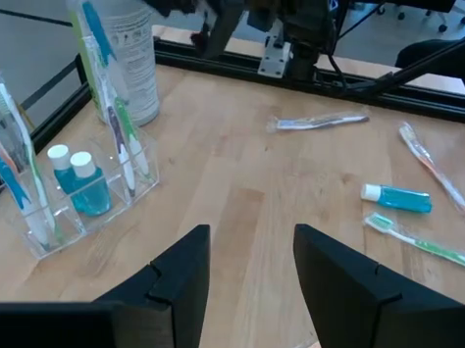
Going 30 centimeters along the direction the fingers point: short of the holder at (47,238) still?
no

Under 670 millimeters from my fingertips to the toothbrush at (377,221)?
yes

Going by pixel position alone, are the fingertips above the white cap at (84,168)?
no

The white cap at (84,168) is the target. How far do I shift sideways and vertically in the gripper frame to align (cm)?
left 16.0 centimeters, then down 5.1 centimeters

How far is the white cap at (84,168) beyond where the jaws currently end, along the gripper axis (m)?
0.233 meters

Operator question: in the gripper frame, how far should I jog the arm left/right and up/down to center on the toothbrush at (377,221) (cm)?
right 19.2 centimeters, then down 13.6 centimeters

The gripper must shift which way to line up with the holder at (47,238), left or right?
left

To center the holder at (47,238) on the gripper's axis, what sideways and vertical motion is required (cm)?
left 20.5 centimeters, then down 12.7 centimeters

